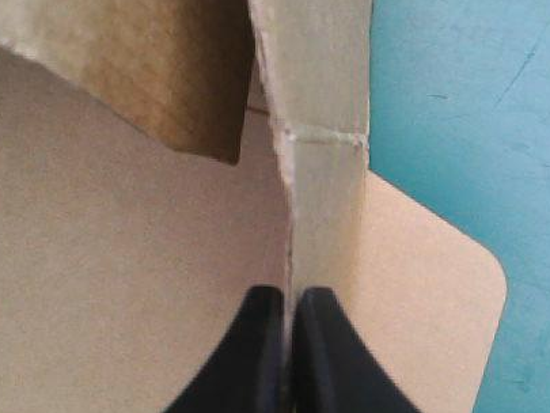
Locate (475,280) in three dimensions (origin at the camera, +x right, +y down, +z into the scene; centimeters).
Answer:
(7.9, 2.9, 26.8)

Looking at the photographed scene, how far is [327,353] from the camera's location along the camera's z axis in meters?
0.095

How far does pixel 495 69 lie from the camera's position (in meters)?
0.266

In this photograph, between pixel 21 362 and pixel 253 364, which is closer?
pixel 253 364

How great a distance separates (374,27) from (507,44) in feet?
0.175

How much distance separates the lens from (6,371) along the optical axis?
308 mm

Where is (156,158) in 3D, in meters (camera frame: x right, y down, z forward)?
(-0.051, -0.021, 0.288)

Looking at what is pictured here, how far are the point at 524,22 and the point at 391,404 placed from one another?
0.220 meters

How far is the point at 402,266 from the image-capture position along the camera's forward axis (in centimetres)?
26.8

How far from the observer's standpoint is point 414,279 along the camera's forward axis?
26.8 cm

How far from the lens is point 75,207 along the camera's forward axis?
294mm

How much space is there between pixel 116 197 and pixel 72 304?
0.051m

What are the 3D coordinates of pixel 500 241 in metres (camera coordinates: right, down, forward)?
(0.090, 0.014, 0.270)

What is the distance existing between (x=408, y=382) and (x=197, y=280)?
3.74 inches

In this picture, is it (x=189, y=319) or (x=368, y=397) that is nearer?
(x=368, y=397)

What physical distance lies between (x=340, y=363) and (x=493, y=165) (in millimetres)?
197

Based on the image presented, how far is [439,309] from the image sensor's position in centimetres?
26.8

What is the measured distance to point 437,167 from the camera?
0.897 ft

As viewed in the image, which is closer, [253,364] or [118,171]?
[253,364]

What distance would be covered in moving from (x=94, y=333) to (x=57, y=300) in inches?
0.86

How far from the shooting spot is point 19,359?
0.306m
